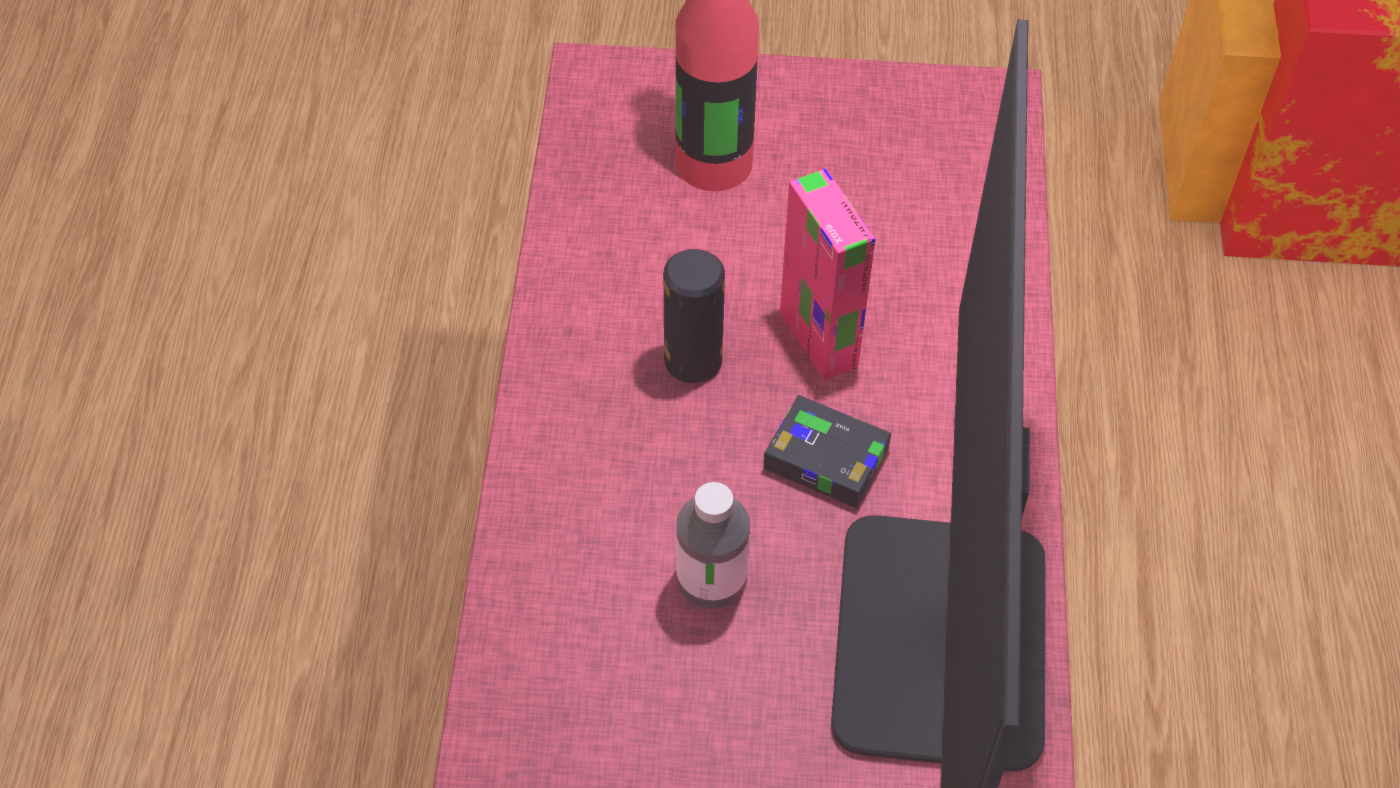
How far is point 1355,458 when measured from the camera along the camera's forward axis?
277.3 centimetres

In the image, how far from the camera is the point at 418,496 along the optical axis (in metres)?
2.720

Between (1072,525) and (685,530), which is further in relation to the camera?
(1072,525)

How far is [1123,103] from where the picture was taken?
3182 millimetres

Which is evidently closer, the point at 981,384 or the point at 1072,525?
the point at 981,384

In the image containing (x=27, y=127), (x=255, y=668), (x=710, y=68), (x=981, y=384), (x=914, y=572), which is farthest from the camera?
(x=27, y=127)

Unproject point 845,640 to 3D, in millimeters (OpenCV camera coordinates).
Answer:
(119, 202, 1532)

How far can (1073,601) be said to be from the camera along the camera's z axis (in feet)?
8.630

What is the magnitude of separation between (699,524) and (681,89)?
0.461 metres

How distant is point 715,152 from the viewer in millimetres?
1777

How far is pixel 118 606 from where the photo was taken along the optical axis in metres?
2.612

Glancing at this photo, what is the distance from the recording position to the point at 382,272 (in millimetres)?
2958

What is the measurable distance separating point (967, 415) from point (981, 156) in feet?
1.597

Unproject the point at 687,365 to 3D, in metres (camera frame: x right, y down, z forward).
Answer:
(-0.011, -0.025, 1.665)

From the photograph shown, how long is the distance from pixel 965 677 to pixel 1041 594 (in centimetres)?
31.2

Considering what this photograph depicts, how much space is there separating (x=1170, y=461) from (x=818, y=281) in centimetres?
131.4

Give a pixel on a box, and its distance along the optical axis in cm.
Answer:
(827, 451), 161.8 cm

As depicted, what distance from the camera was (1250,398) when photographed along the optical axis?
9.295 feet
